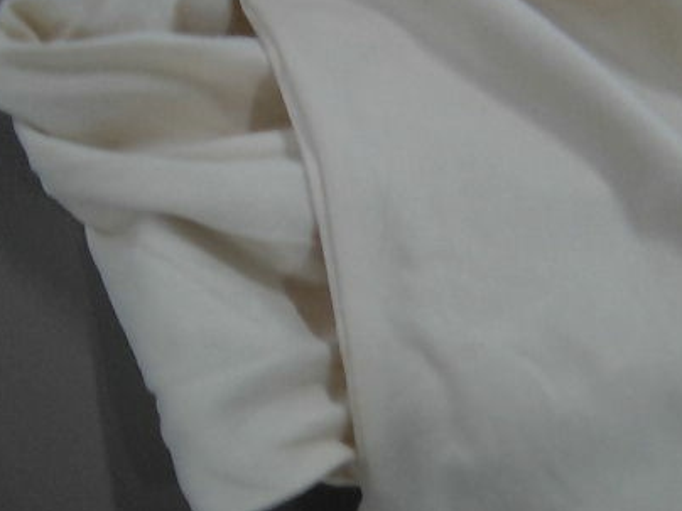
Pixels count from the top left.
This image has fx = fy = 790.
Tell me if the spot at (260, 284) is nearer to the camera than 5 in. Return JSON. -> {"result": false}
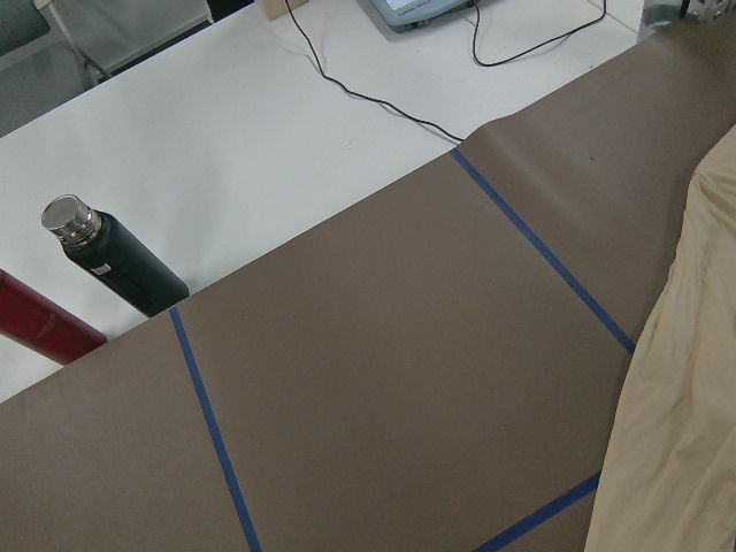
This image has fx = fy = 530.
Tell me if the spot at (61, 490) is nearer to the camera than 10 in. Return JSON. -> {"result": false}
